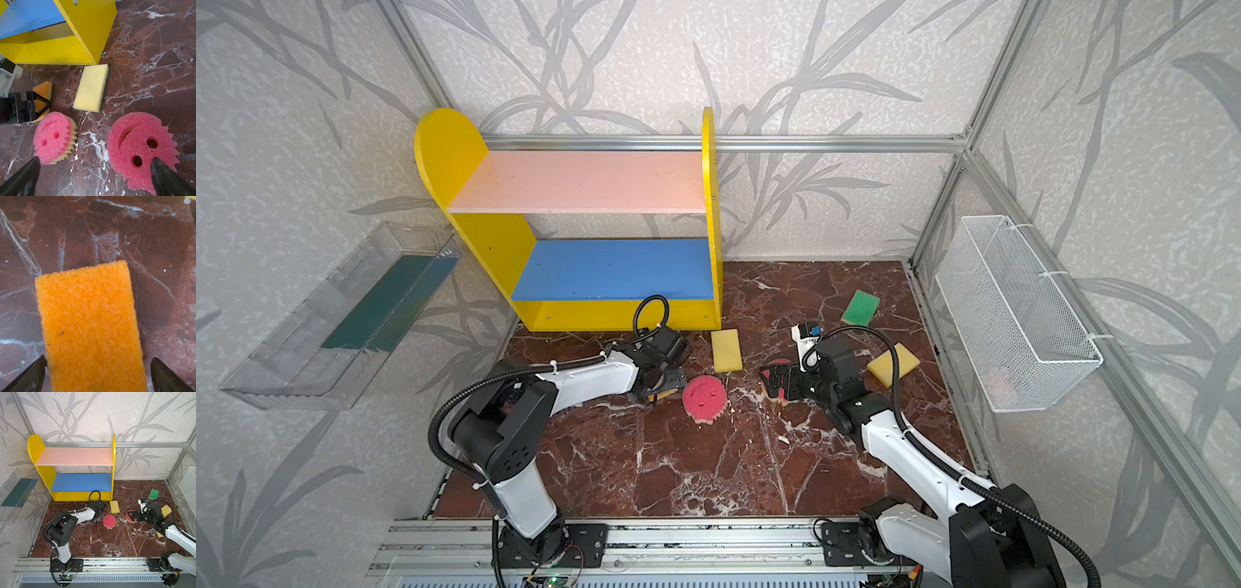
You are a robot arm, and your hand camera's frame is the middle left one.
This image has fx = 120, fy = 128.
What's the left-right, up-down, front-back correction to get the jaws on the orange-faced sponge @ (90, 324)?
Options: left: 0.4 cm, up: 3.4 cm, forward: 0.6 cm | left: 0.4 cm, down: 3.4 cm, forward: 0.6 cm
left: 0.4 cm, up: 3.4 cm, forward: 0.6 cm
